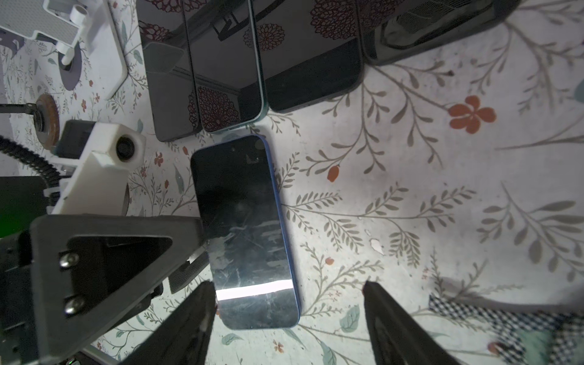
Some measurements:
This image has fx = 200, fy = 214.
(1) I'd like the distance from the camera to point (151, 89). (in cm) Just the number.
Solution: 22.0
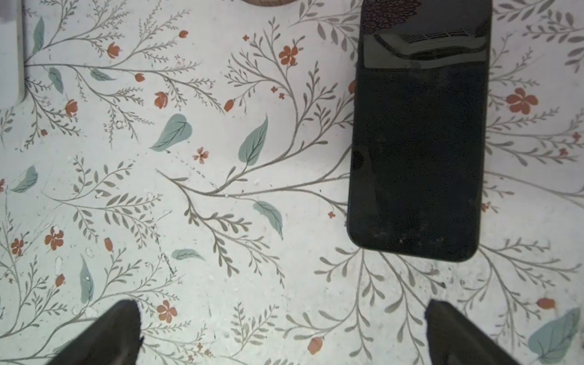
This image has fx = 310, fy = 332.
(2) I'd like the distance from the camera to point (428, 160). (in cm) Just the number.
Solution: 17.5
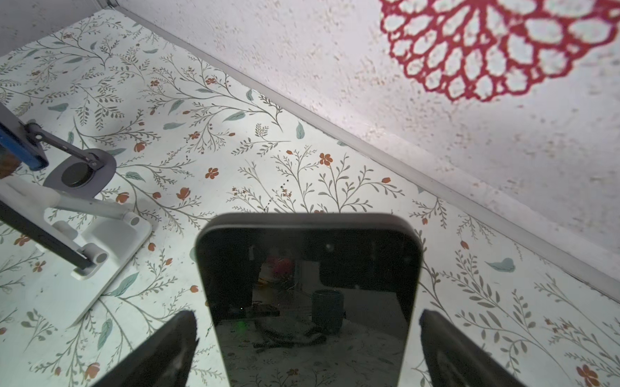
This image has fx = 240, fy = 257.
(3) I'd like the distance from the camera to point (36, 96). (in cm) Just the number.
Solution: 37.4
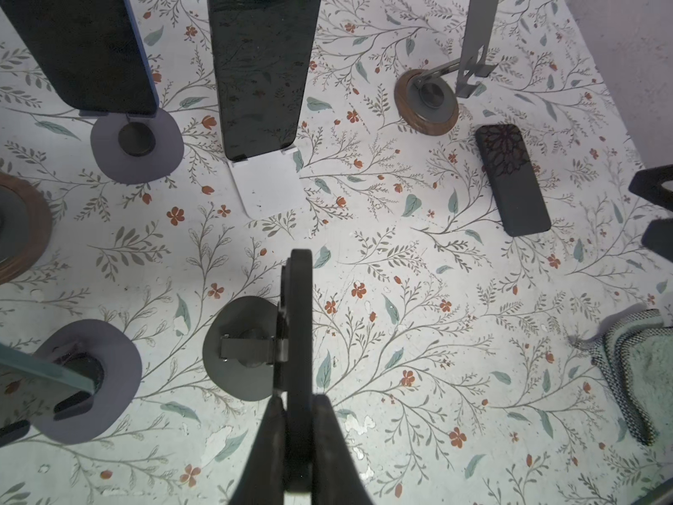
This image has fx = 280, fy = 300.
(4) I'd like the distance from the camera to point (560, 171). (in cm) Just the number.
Solution: 45.6
